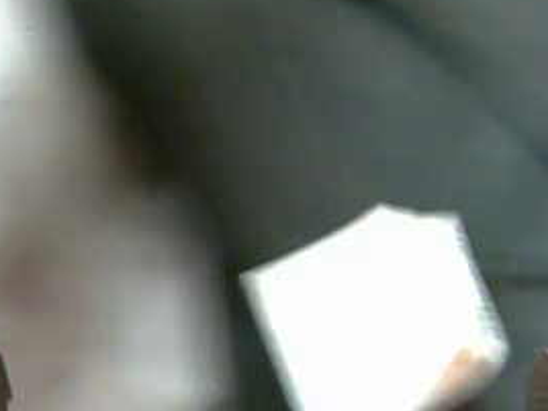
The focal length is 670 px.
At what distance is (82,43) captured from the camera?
23.1 cm

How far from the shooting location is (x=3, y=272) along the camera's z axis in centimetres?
22.5

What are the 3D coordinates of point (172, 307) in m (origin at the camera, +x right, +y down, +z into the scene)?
(-0.036, 0.036, 0.242)

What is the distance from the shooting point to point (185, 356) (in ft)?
0.80

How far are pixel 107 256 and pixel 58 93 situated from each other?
6.0 cm

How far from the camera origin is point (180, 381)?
0.24 meters

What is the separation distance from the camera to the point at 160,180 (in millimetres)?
243

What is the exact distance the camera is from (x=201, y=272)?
24.4cm

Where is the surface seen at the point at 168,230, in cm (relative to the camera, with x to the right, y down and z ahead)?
(-3.8, 0.9, 24.3)

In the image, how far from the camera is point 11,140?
22.6 cm

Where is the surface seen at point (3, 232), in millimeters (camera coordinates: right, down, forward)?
(-92, 9, 225)

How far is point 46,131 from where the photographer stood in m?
0.23

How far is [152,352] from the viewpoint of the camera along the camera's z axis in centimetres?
24.0

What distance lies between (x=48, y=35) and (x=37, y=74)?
0.048 feet

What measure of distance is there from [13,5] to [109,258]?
9.6cm
